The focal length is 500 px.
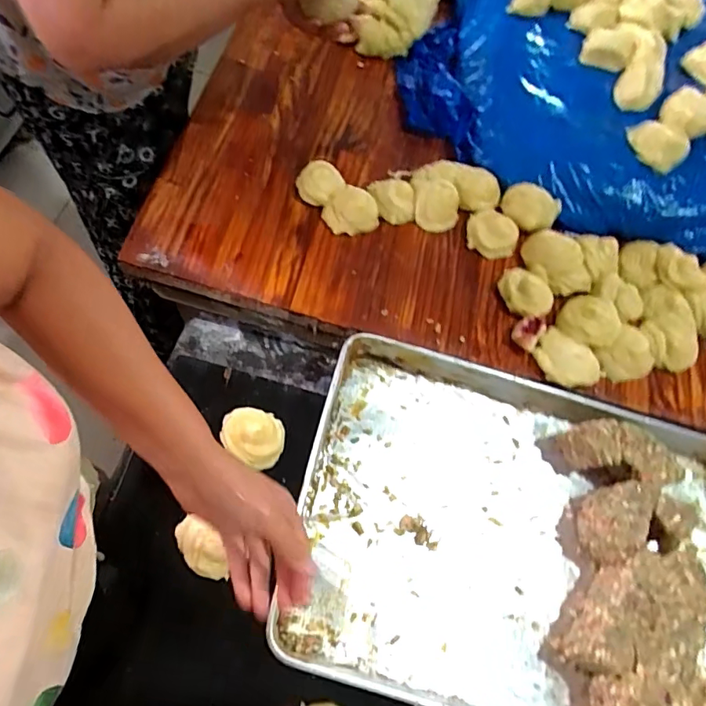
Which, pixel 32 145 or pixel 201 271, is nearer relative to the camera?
pixel 201 271

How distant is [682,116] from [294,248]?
626 millimetres

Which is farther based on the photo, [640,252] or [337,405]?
[640,252]

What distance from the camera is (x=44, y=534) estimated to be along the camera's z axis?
0.264 meters

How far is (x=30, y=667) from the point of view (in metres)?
0.283

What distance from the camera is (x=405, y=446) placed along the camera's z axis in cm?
67.5

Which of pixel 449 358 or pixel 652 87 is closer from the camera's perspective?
pixel 449 358

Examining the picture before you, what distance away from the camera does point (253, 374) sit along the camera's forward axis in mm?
686

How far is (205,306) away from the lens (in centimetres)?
71.3

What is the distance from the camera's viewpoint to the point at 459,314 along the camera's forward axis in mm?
755

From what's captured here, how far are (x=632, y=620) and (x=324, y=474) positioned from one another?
0.369m

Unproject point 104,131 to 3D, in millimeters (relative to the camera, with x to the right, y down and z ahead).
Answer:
(-393, -343, 766)

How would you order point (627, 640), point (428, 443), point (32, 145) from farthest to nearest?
point (32, 145), point (428, 443), point (627, 640)

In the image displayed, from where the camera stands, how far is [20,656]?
0.819 ft

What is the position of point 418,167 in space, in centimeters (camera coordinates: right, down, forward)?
(9.6, -29.8, 87.7)

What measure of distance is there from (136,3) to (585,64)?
2.488 ft

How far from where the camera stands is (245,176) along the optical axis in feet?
2.594

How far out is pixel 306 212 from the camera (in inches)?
31.16

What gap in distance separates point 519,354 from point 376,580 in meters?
0.376

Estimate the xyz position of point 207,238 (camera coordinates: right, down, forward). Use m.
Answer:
(-0.219, -0.164, 0.730)

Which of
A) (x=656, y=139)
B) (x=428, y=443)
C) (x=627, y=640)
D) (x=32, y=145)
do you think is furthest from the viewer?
(x=656, y=139)

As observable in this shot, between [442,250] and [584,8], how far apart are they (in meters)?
0.537

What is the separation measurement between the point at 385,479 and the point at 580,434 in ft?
0.829
